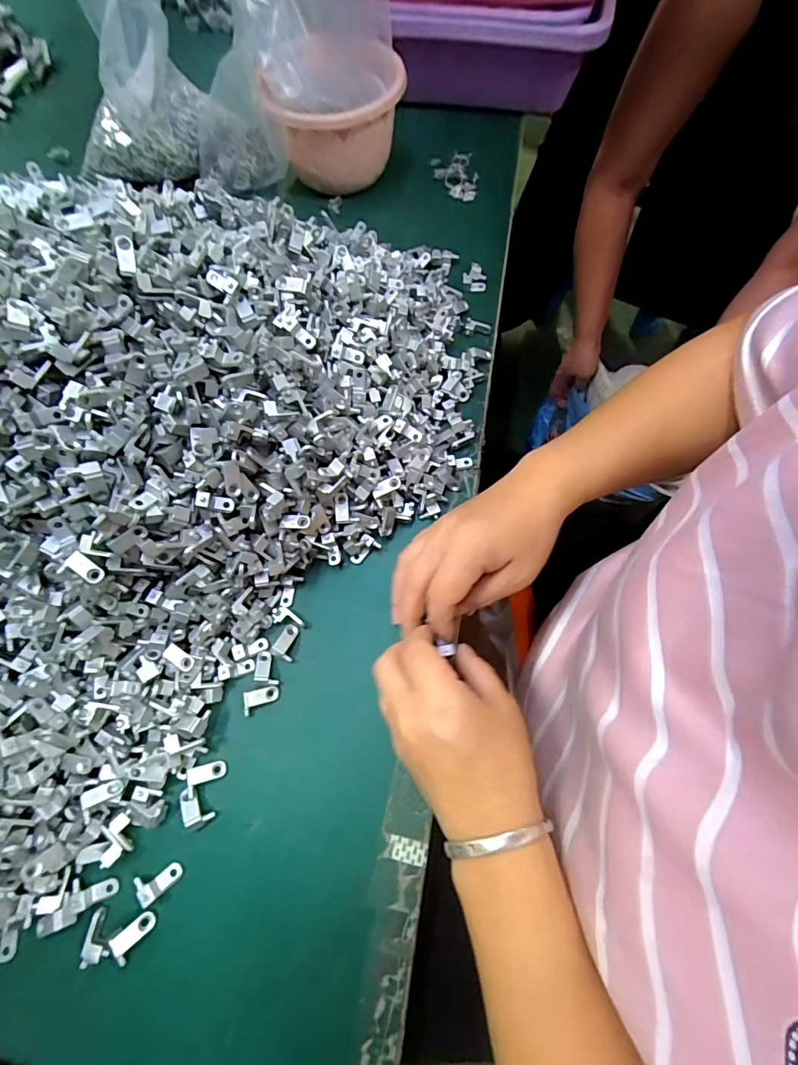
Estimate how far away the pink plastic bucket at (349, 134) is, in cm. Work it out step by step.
Edges: (332, 34), (332, 196)
Real size ≈ 16.1 cm
Size in pixels = 196 - 34 = 162 px
Focal length ≈ 450 px
Depth = focal length · real size / size in pixels = 450 · 16.1 / 162 = 44.7 cm
